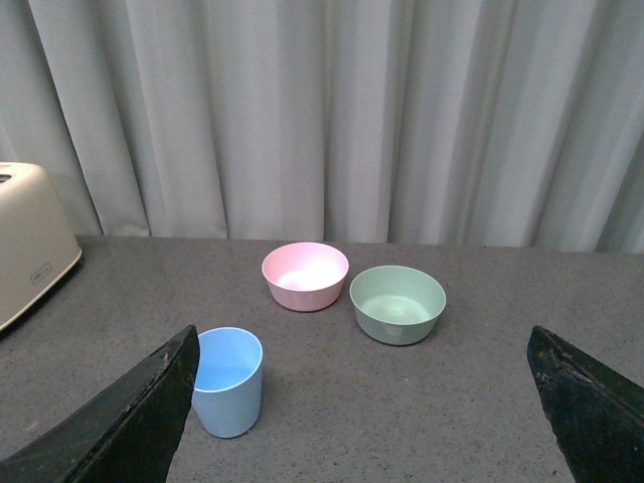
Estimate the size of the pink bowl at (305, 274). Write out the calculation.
True span ~ 11.2 cm
Opposite edges: (265, 277), (344, 277)
Apparent span = 344 - 265 = 79 px
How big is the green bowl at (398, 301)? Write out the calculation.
True span ~ 11.5 cm
Opposite edges: (353, 305), (445, 305)
Apparent span = 445 - 353 = 92 px
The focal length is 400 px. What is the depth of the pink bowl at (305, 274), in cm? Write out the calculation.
Depth = focal length * true span / apparent span = 400 * 11.2 / 79 = 56.7 cm
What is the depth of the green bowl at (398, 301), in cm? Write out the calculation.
Depth = focal length * true span / apparent span = 400 * 11.5 / 92 = 50.0 cm
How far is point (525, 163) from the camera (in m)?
0.64
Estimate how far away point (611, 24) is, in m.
0.55
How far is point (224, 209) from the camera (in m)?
0.70
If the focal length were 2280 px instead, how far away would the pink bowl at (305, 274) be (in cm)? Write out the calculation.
Depth = focal length * true span / apparent span = 2280 * 11.2 / 79 = 323.2 cm
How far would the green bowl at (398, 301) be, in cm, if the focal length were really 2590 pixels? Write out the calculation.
Depth = focal length * true span / apparent span = 2590 * 11.5 / 92 = 323.8 cm
